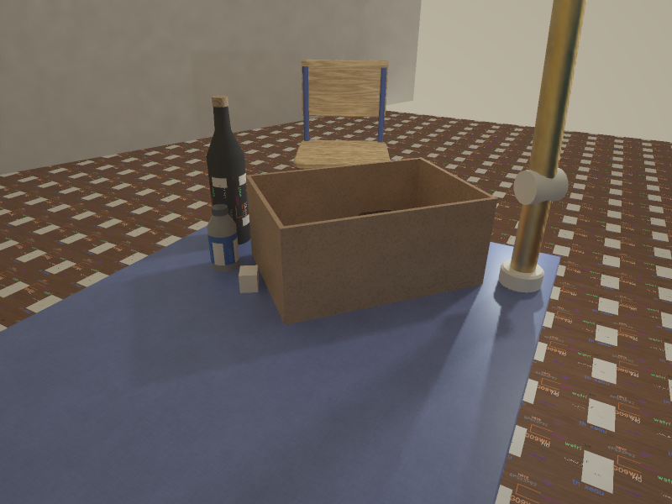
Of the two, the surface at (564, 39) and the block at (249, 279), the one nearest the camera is the surface at (564, 39).
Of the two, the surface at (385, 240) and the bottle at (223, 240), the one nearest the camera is the surface at (385, 240).
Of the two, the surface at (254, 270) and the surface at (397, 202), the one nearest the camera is the surface at (254, 270).
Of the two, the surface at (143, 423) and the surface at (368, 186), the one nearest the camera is the surface at (143, 423).
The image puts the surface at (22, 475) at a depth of 51.9 cm.
